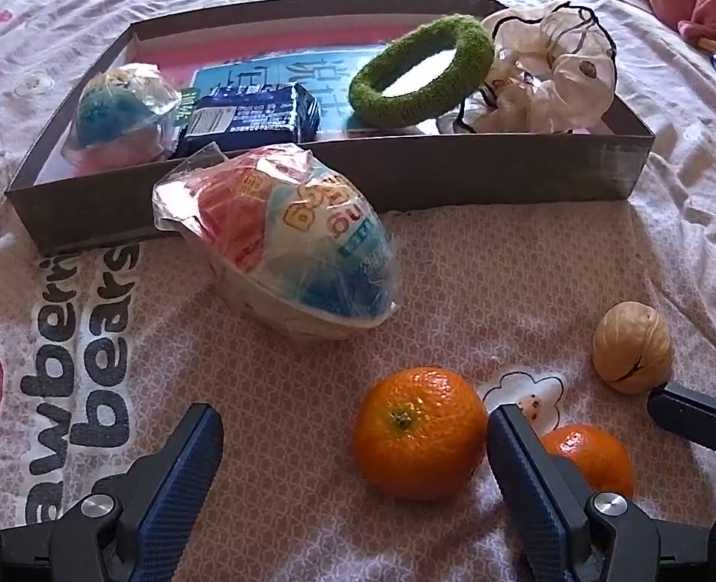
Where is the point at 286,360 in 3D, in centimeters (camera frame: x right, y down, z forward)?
(-2.3, 2.3, 15.1)

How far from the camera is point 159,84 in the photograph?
0.626 ft

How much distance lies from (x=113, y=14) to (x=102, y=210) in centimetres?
34.2

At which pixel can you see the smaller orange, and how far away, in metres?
[596, 454], 0.111 metres

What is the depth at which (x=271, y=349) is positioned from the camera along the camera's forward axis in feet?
0.500

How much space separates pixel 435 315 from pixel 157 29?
0.321 m

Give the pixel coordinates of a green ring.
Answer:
[423, 77]

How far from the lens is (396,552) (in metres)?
0.113

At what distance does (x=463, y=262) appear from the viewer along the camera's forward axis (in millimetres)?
176

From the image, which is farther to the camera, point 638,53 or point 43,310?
point 638,53

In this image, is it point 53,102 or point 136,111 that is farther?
point 53,102

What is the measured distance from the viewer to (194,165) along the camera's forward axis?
5.26 inches

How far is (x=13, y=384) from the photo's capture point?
133mm

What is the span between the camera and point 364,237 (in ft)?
0.432

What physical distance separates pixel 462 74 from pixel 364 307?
124 mm

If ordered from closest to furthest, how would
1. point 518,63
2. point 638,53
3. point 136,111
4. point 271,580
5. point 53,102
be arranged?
point 271,580 → point 136,111 → point 518,63 → point 53,102 → point 638,53

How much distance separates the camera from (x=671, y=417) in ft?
0.417

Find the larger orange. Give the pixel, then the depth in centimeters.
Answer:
(417, 432), 11.7 centimeters

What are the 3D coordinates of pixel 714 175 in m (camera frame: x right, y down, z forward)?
(0.243, -0.078, 0.240)

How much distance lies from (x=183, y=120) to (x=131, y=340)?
149mm
